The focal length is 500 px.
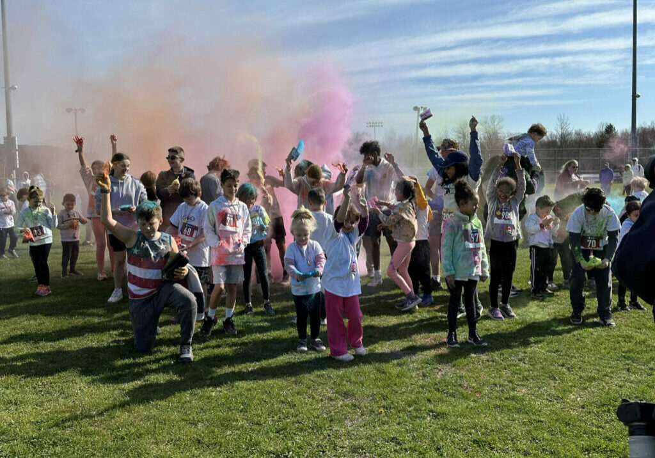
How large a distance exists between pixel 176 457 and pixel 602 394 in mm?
3298

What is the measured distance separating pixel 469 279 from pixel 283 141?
681 centimetres

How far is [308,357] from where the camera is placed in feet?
16.4

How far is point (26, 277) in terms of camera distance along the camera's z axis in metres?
9.34

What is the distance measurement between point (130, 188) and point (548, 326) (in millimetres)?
5730

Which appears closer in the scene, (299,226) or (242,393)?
(242,393)

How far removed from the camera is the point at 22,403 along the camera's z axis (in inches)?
159

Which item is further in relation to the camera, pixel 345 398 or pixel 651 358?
pixel 651 358

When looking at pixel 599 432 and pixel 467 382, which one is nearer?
pixel 599 432

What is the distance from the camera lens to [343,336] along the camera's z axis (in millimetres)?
4918

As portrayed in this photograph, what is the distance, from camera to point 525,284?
26.5ft

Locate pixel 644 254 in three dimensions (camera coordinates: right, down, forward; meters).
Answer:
(1.15, 0.09, 1.82)

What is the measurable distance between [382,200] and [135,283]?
3.63m

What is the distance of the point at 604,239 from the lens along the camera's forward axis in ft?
19.6

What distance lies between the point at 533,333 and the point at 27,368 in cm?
526

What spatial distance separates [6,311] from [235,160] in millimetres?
6288

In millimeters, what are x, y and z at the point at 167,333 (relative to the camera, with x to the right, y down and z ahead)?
(-1859, 1213, 5805)

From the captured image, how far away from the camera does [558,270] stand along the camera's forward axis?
30.5 ft

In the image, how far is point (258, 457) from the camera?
124 inches

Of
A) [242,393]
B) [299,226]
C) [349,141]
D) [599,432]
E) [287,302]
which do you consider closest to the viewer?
[599,432]

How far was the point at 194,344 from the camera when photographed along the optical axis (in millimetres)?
5402

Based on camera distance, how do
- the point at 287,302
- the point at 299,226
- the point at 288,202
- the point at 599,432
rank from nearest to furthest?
the point at 599,432 → the point at 299,226 → the point at 287,302 → the point at 288,202

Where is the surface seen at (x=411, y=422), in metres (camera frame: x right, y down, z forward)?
(0.61, 1.40, 3.61)
